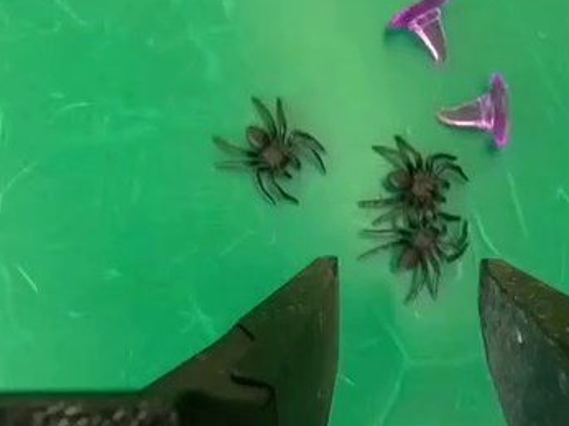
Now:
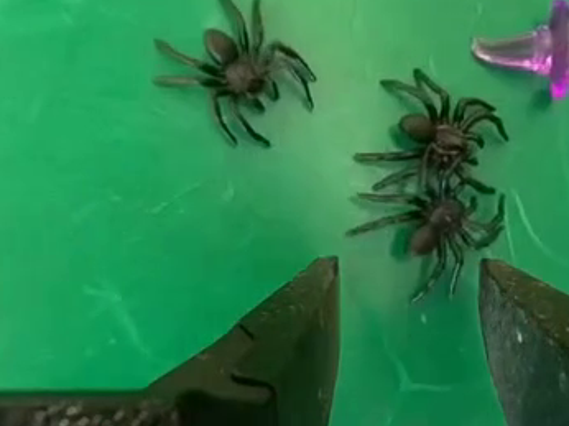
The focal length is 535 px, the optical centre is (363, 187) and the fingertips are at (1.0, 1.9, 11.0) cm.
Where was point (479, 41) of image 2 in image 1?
[441, 110]
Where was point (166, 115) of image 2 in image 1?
[225, 188]
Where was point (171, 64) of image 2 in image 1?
[225, 153]
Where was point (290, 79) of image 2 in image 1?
[308, 154]
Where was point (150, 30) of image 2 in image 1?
[208, 130]
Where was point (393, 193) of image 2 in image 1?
[387, 228]
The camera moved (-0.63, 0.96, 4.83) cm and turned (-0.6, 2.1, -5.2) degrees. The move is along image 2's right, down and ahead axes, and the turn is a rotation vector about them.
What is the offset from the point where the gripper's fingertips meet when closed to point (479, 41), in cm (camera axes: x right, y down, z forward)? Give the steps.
Same point in image 1: (441, 110)
Lens distortion: small
Without the rotation = (441, 110) rotated by (0.6, -2.1, 5.2) degrees = (428, 111)
Disparity in y = 111 - 41 = 70 px
Pixels from centre = 111 - 187 = -76 px
Depth = (focal length · move down - pixels from centre · move ahead) / disparity = (535 · 0.96 - (-76) · 4.83) / 70 = (513.6 - (-367.08)) / 70 = 880.68 / 70 = 12.6 cm
Right of the camera = (x - centre x) · depth / focal length = (479 - 363) · 12.6 / 535 = 2.7 cm
Down from the camera = (y - centre y) · depth / focal length = (41 - 187) · 12.6 / 535 = -3.4 cm
From the fingertips = (right, down, depth) - fingertips = (2.7, -3.4, 12.6) - (1.0, 1.9, 11.0) = (1.7, -5.3, 1.6) cm
Between the fingers? no
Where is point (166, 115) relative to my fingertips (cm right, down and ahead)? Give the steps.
Same point in image 1: (225, 188)
Lens distortion: small
Without the rotation = (225, 188) rotated by (0.6, -2.1, 5.2) degrees = (205, 169)
Disparity in y = 169 - 115 = 54 px
Pixels from centre = 169 - 187 = -18 px
Depth = (focal length · move down - pixels from centre · move ahead) / disparity = (535 · 0.96 - (-18) · 4.83) / 54 = (513.6 - (-86.94)) / 54 = 600.54 / 54 = 11.1 cm
Right of the camera = (x - centre x) · depth / focal length = (166 - 363) · 11.1 / 535 = -4.1 cm
Down from the camera = (y - centre y) · depth / focal length = (115 - 187) · 11.1 / 535 = -1.5 cm
From the fingertips = (right, down, depth) - fingertips = (-4.1, -1.5, 11.1) - (1.0, 1.9, 11.0) = (-5.1, -3.4, 0.1) cm
Between the fingers? no
